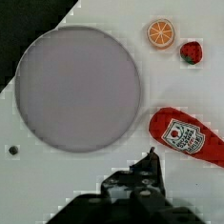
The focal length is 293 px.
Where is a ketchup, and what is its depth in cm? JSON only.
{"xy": [192, 138], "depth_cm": 53.9}
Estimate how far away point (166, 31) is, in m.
0.57
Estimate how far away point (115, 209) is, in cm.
10.7
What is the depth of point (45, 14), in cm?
131.8
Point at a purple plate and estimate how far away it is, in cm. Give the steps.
Location: (78, 88)
Edge pixels: (78, 26), (78, 152)
Apparent span = 152 − 26 = 126 px
True span ≈ 23.6 cm
Distance = focal length × true span ÷ apparent span = 293 × 23.6 ÷ 126 = 54.9 cm
